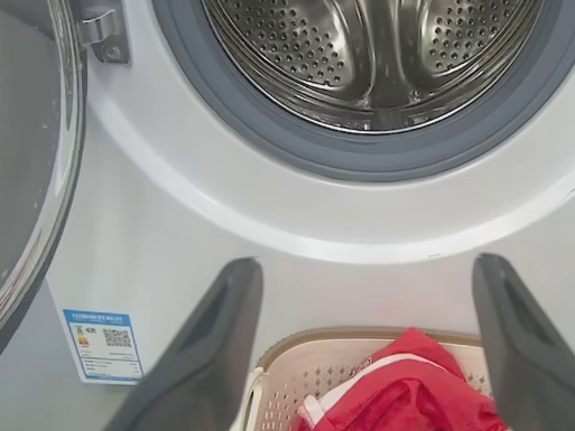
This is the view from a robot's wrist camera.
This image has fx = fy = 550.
| larger camera distance the spot at pixel x=330, y=273 or the spot at pixel x=374, y=389 | the spot at pixel x=330, y=273 |
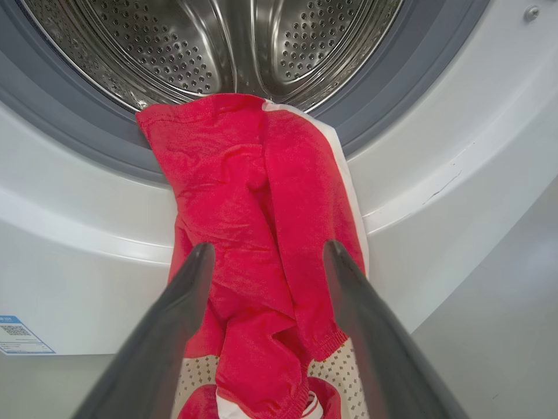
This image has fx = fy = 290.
| larger camera distance the spot at pixel x=261, y=267 or the spot at pixel x=457, y=203 | the spot at pixel x=457, y=203 |
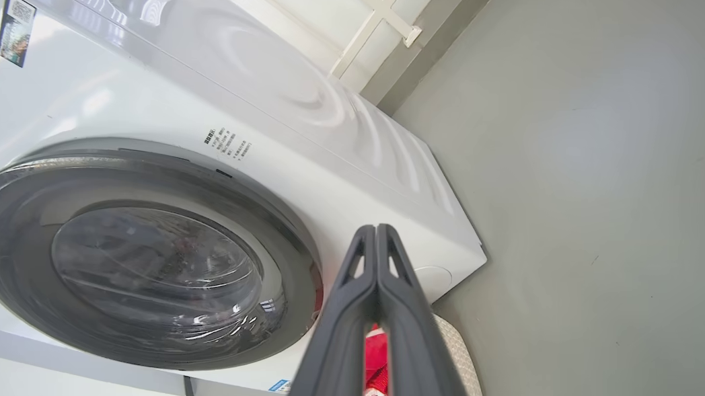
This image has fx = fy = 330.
| larger camera distance the spot at pixel x=75, y=241 or the spot at pixel x=208, y=345 | the spot at pixel x=208, y=345 |
